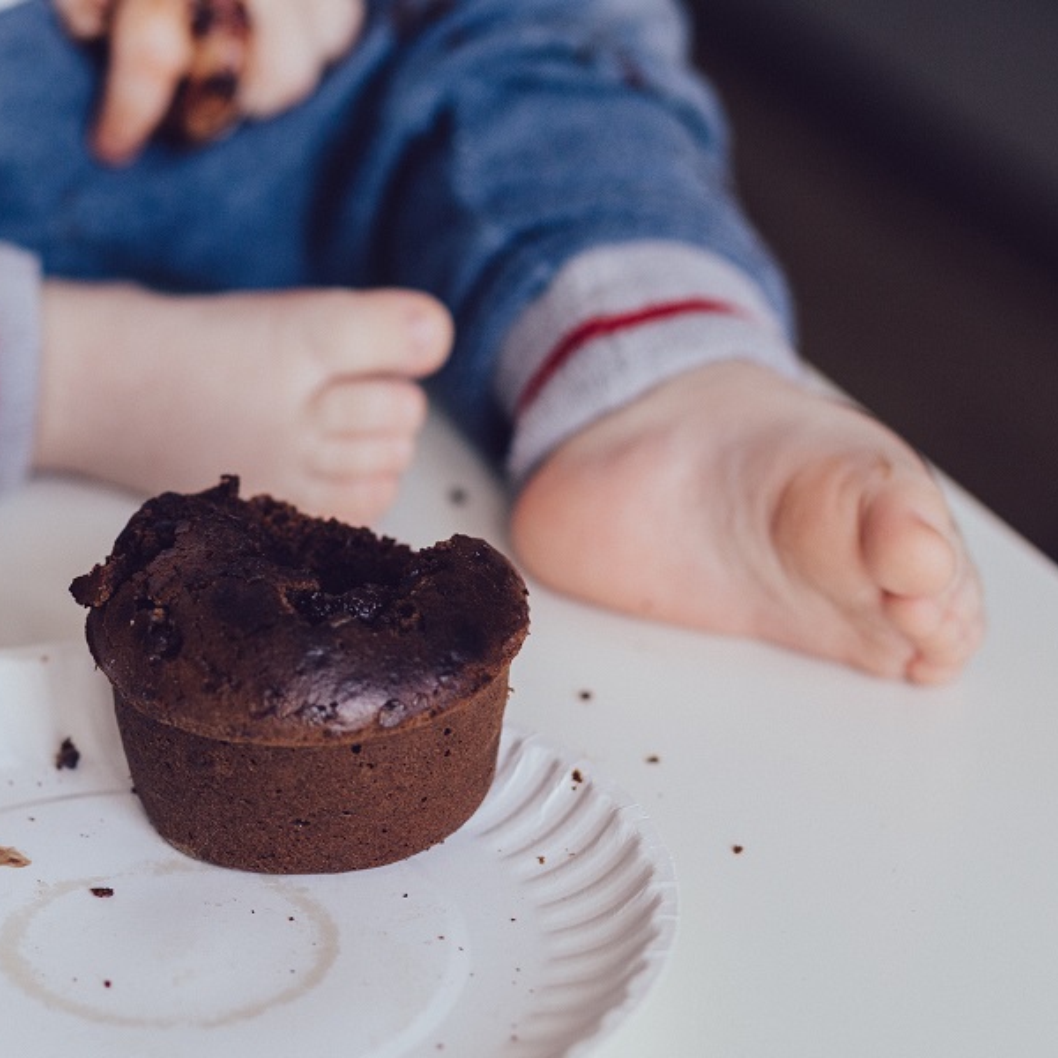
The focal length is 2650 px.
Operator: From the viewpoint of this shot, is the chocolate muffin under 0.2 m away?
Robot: No.
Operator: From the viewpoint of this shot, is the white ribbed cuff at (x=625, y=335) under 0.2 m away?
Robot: No.
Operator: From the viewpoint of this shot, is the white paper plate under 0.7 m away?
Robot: Yes.
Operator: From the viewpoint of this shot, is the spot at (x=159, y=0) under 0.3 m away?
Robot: No.
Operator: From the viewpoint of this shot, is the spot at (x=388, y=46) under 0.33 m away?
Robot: No.
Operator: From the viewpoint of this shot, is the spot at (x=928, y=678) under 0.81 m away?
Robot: Yes.
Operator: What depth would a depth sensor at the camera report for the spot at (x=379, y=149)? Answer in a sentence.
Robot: From the viewpoint of this photo, the spot at (x=379, y=149) is 0.640 m away.
